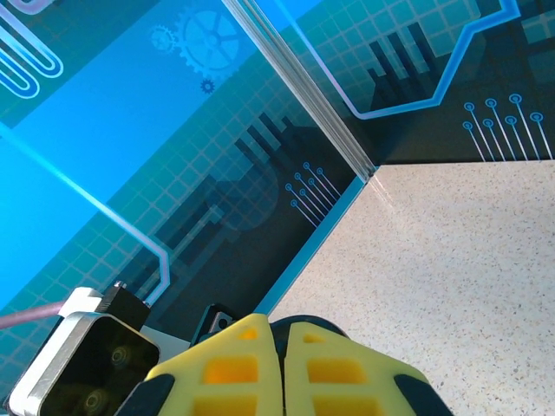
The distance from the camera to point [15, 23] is 22.1in.
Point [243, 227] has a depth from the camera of 31.1in.
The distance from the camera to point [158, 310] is 28.2in.
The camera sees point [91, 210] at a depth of 25.2in.
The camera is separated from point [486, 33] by 18.7in.
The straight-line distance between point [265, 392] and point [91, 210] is 26.9in.
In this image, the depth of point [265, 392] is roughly 2.3in.
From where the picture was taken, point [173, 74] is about 27.1in away.
